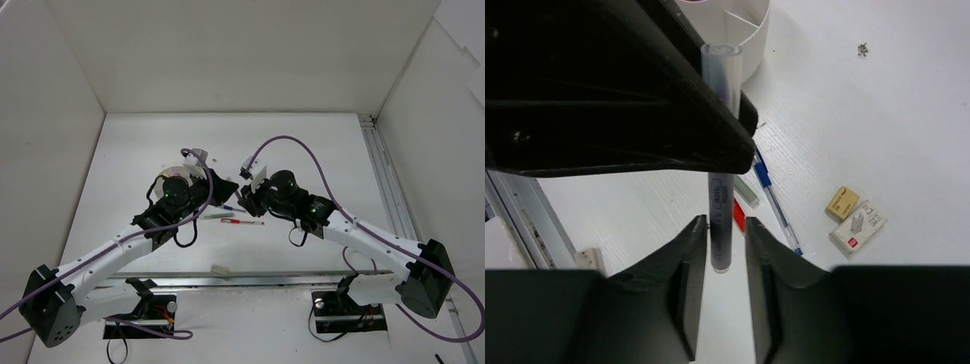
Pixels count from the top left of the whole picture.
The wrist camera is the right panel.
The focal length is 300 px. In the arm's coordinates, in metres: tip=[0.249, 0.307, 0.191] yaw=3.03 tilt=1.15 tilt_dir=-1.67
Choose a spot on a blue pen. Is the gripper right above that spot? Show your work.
Blue pen: pixel (776, 205)
Where the gripper would land: (724, 222)
Offset right in the image ≈ 0.048 m
Offset up in the image ≈ 0.047 m
Image right, in the arm's axes = (cos(yaw), sin(yaw)) = (cos(3.03), sin(3.03)) = (-0.994, 0.111)
Image up, in the arm's axes = (-sin(yaw), cos(yaw)) = (-0.111, -0.994)
Move = offset right × image right + offset up × image up = 0.048 × (-0.994, 0.111) + 0.047 × (-0.111, -0.994) = (-0.053, -0.041) m
Target = tip + move = (0.249, 0.307) + (-0.053, -0.041) = (0.196, 0.266) m
Distance to move = √((-0.053)² + (-0.041)²) = 0.067 m
Lined up (within 0.02 m)? 0.067 ≥ 0.02, so no
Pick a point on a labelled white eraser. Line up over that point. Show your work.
Labelled white eraser: pixel (859, 226)
Where the gripper would land: (724, 222)
Offset right in the image ≈ 0.132 m
Offset up in the image ≈ 0.022 m
Image right, in the arm's axes = (cos(yaw), sin(yaw)) = (cos(3.03), sin(3.03)) = (-0.994, 0.111)
Image up, in the arm's axes = (-sin(yaw), cos(yaw)) = (-0.111, -0.994)
Move = offset right × image right + offset up × image up = 0.132 × (-0.994, 0.111) + 0.022 × (-0.111, -0.994) = (-0.134, -0.007) m
Target = tip + move = (0.249, 0.307) + (-0.134, -0.007) = (0.115, 0.300) m
Distance to move = √((-0.134)² + (-0.007)²) = 0.134 m
Already lined up (within 0.02 m)? 0.134 ≥ 0.02, so no
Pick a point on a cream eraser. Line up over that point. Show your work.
Cream eraser: pixel (841, 204)
Where the gripper would land: (724, 222)
Offset right in the image ≈ 0.118 m
Offset up in the image ≈ 0.046 m
Image right, in the arm's axes = (cos(yaw), sin(yaw)) = (cos(3.03), sin(3.03)) = (-0.994, 0.111)
Image up, in the arm's axes = (-sin(yaw), cos(yaw)) = (-0.111, -0.994)
Move = offset right × image right + offset up × image up = 0.118 × (-0.994, 0.111) + 0.046 × (-0.111, -0.994) = (-0.122, -0.033) m
Target = tip + move = (0.249, 0.307) + (-0.122, -0.033) = (0.127, 0.274) m
Distance to move = √((-0.122)² + (-0.033)²) = 0.126 m
Already lined up (within 0.02 m)? 0.126 ≥ 0.02, so no
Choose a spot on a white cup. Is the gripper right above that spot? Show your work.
White cup: pixel (751, 37)
Where the gripper would land: (724, 222)
Offset right in the image ≈ 0.021 m
Offset up in the image ≈ 0.195 m
Image right, in the arm's axes = (cos(yaw), sin(yaw)) = (cos(3.03), sin(3.03)) = (-0.994, 0.111)
Image up, in the arm's axes = (-sin(yaw), cos(yaw)) = (-0.111, -0.994)
Move = offset right × image right + offset up × image up = 0.021 × (-0.994, 0.111) + 0.195 × (-0.111, -0.994) = (-0.043, -0.191) m
Target = tip + move = (0.249, 0.307) + (-0.043, -0.191) = (0.206, 0.116) m
Distance to move = √((-0.043)² + (-0.191)²) = 0.196 m
Lined up (within 0.02 m)? 0.196 ≥ 0.02, so no
